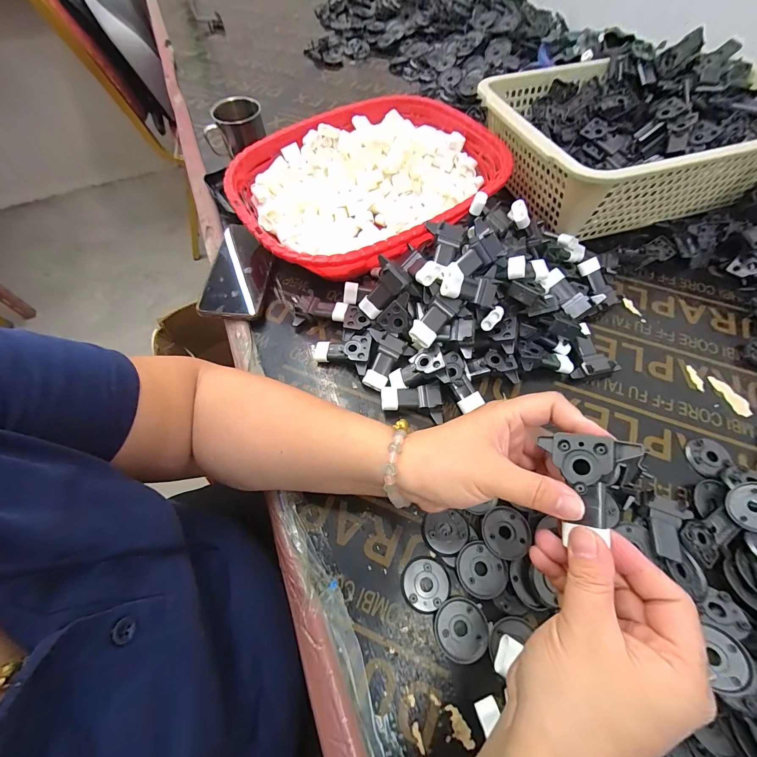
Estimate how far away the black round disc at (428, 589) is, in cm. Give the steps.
Endpoints: (426, 557), (426, 614)
Actual size: about 5.0 cm
Size in the image = 614 - 557 = 57 px
Focal length: about 340 px
Distance = focal length * actual size / size in the image = 340 * 5.0 / 57 = 29.8 cm
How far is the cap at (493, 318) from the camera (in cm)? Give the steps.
Endpoints: (503, 308), (481, 329)
Actual size: about 3.3 cm
Size in the image = sqrt((503 - 481)^2 + (329 - 308)^2) = 30 px
Distance = focal length * actual size / size in the image = 340 * 3.3 / 30 = 37.4 cm
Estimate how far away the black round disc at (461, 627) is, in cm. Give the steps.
Endpoints: (461, 597), (461, 665)
Actual size: about 5.6 cm
Size in the image = 665 - 597 = 68 px
Distance = focal length * actual size / size in the image = 340 * 5.6 / 68 = 28.0 cm
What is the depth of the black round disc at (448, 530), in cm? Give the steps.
Endpoints: (422, 533), (469, 533)
Actual size: about 4.4 cm
Size in the image = 469 - 422 = 47 px
Distance = focal length * actual size / size in the image = 340 * 4.4 / 47 = 31.8 cm
